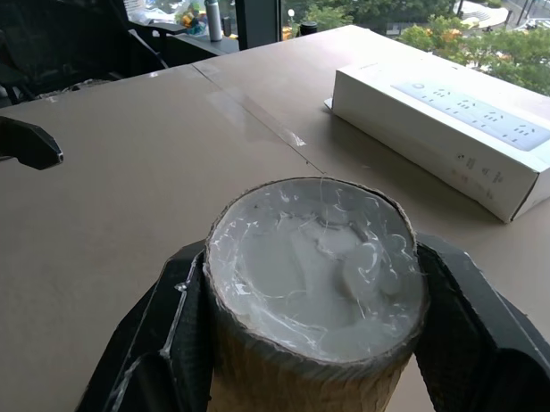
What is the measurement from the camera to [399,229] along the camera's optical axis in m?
0.086

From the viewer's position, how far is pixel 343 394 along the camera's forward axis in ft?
0.227

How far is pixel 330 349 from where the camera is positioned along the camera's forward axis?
6.7 cm

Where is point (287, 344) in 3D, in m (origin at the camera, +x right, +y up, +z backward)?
(0.002, -0.026, -0.067)

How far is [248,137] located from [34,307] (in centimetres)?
29.4

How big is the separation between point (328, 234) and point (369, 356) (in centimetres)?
3.1

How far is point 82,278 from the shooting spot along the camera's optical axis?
0.299 m

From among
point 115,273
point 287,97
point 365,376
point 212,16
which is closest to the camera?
point 365,376

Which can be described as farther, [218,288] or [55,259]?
[55,259]

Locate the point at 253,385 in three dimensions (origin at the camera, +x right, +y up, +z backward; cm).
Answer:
(-0.5, -3.8, -7.5)

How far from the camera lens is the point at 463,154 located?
0.345m

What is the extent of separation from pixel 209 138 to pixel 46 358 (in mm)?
301

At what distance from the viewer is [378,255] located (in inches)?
3.23

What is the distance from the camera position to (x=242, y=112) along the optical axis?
20.05 inches

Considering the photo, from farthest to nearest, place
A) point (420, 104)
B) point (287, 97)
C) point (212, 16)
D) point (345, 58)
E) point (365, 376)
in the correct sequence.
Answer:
point (212, 16) → point (345, 58) → point (287, 97) → point (420, 104) → point (365, 376)

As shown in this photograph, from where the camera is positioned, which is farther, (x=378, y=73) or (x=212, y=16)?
(x=212, y=16)

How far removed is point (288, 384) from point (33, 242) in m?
0.351

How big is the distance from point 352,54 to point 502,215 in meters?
0.458

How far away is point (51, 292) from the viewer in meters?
0.289

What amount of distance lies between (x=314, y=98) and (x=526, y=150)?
295mm

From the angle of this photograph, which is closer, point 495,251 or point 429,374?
point 429,374

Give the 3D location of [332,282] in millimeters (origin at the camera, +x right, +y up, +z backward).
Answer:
(13, -17, -78)

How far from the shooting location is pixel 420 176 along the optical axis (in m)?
0.381
